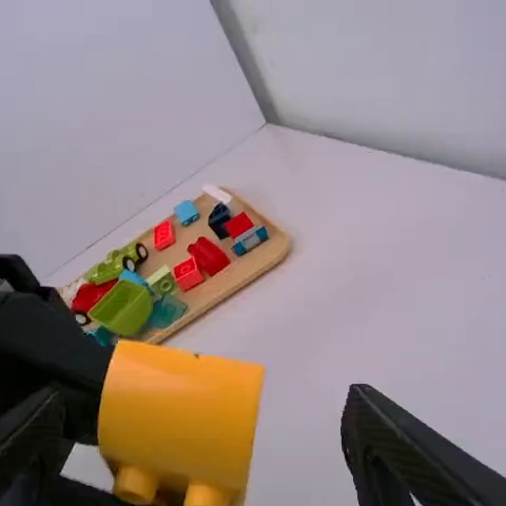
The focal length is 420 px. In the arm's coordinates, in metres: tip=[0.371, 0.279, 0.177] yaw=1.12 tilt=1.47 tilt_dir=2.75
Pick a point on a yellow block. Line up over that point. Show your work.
Yellow block: at (177, 410)
Spot straight below the gripper: (206, 409)
Offset right in the picture ≈ 0.000 m
Offset up in the picture ≈ -0.009 m
Picture right, in the arm's axes = (cos(yaw), sin(yaw)) = (cos(1.12), sin(1.12)) = (0.436, 0.900)
Picture up, in the arm's axes = (-sin(yaw), cos(yaw)) = (-0.900, 0.436)
Move = offset right · picture right + offset up · picture up = 0.000 · (0.436, 0.900) + (-0.009) · (-0.900, 0.436) = (0.008, -0.004) m
Goal = tip + move = (0.371, 0.279) + (0.008, -0.004) = (0.379, 0.275) m
Length of the move = √(0.008² + (-0.004)²) = 0.009 m
Lined up before moving (within 0.02 m)? 0.009 < 0.02, so yes
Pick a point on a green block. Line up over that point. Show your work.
Green block: at (161, 281)
Spot straight below the gripper: (206, 409)
Offset right in the picture ≈ -0.156 m
Offset up in the picture ≈ 0.362 m
Picture right, in the arm's axes = (cos(yaw), sin(yaw)) = (cos(1.12), sin(1.12)) = (0.436, 0.900)
Picture up, in the arm's axes = (-sin(yaw), cos(yaw)) = (-0.900, 0.436)
Move = offset right · picture right + offset up · picture up = -0.156 · (0.436, 0.900) + 0.362 · (-0.900, 0.436) = (-0.394, 0.017) m
Goal = tip + move = (0.371, 0.279) + (-0.394, 0.017) = (-0.023, 0.296) m
Length of the move = √((-0.394)² + 0.017²) = 0.394 m
Lined up before moving (within 0.02 m)? 0.394 ≥ 0.02, so no
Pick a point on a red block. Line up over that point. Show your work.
Red block: at (189, 276)
Spot straight below the gripper: (206, 409)
Offset right in the picture ≈ -0.119 m
Offset up in the picture ≈ 0.357 m
Picture right, in the arm's axes = (cos(yaw), sin(yaw)) = (cos(1.12), sin(1.12)) = (0.436, 0.900)
Picture up, in the arm's axes = (-sin(yaw), cos(yaw)) = (-0.900, 0.436)
Move = offset right · picture right + offset up · picture up = -0.119 · (0.436, 0.900) + 0.357 · (-0.900, 0.436) = (-0.373, 0.049) m
Goal = tip + move = (0.371, 0.279) + (-0.373, 0.049) = (-0.002, 0.328) m
Length of the move = √((-0.373)² + 0.049²) = 0.376 m
Lined up before moving (within 0.02 m)? 0.376 ≥ 0.02, so no
